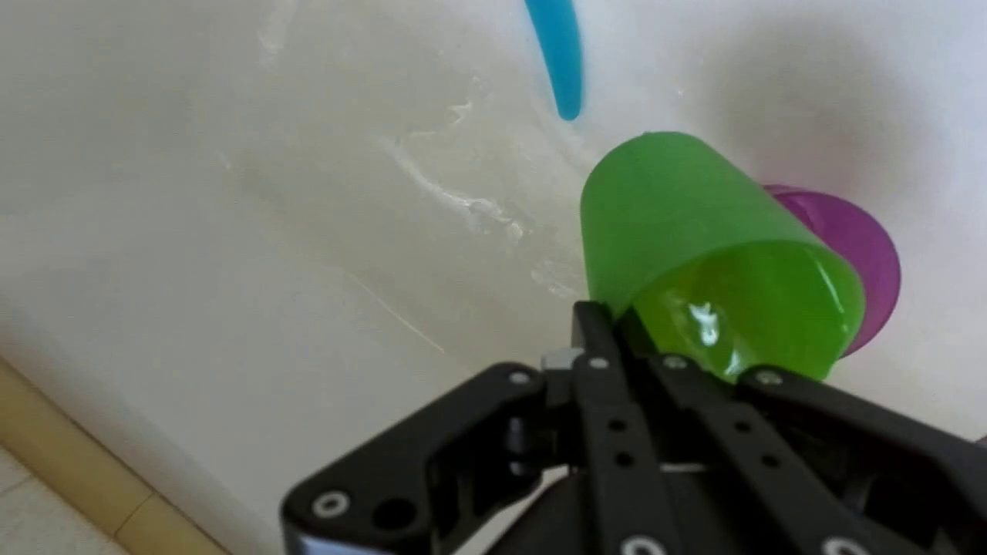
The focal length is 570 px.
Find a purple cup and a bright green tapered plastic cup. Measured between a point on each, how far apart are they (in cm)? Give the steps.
Purple cup: at (834, 218), depth: about 22.1 cm
Bright green tapered plastic cup: at (742, 294), depth: about 20.0 cm
Offset across the image: about 5.3 cm
Depth offset = 22.1 - 20.0 = 2.1 cm
Total distance = sqrt(offset across the image^2 + depth offset^2) = sqrt(5.3^2 + 2.1^2) = 5.7 cm
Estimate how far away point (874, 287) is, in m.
0.23
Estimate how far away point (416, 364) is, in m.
0.39
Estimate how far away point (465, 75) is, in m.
0.33
